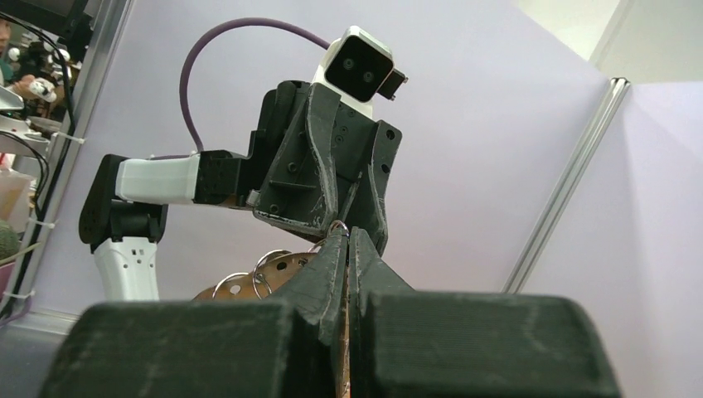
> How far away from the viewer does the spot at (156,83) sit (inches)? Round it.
24 inches
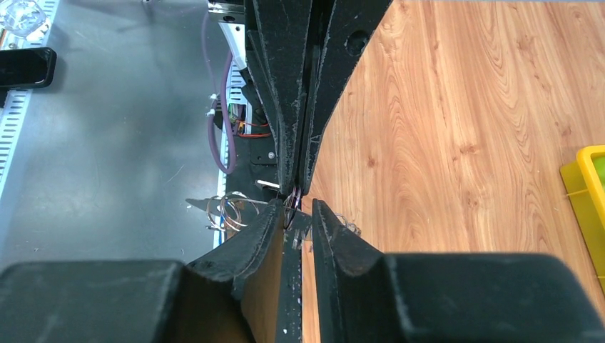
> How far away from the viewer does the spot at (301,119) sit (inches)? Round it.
5 inches
